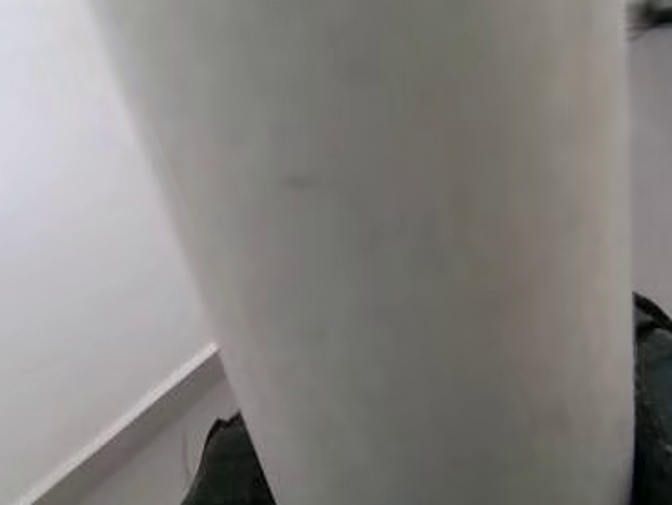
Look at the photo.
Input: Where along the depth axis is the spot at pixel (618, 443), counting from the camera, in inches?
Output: 2.4 in
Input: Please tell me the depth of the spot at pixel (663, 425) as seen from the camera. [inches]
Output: 2.5 in
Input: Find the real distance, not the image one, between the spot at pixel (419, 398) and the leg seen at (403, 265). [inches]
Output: 0.4 in
